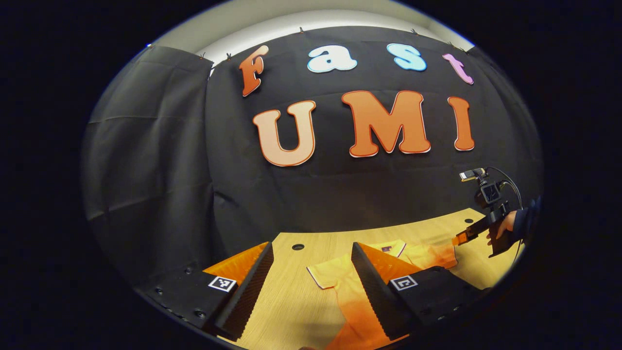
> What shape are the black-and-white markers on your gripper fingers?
The markers are square.
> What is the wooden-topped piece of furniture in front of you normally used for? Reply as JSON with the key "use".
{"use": "holding things or working on"}
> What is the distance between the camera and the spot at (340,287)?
12.6 in
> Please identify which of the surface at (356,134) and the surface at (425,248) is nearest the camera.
the surface at (425,248)
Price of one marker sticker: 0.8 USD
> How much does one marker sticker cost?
0.8 USD
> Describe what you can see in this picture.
A fisheye view shows two gripper jaws over a light wooden table with yellow and orange fabric on it, a hand holding another gripper device at the right, and colourful letters on a black curtain behind.
